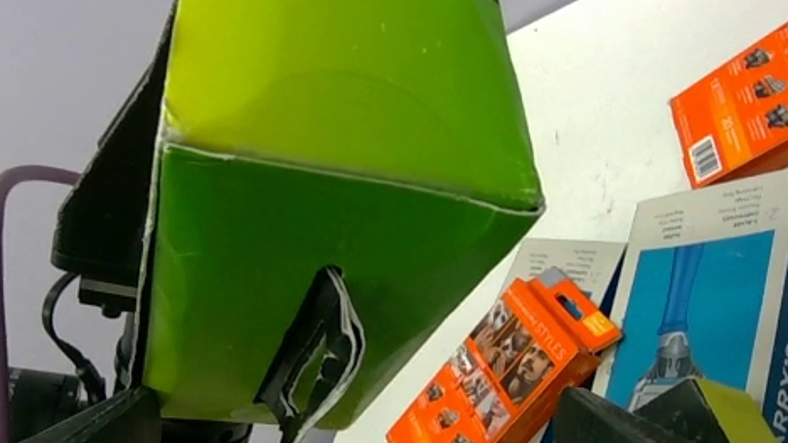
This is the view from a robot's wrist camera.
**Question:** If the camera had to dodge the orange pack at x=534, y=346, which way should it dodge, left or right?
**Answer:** left

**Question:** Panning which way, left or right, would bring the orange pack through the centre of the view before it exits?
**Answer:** right

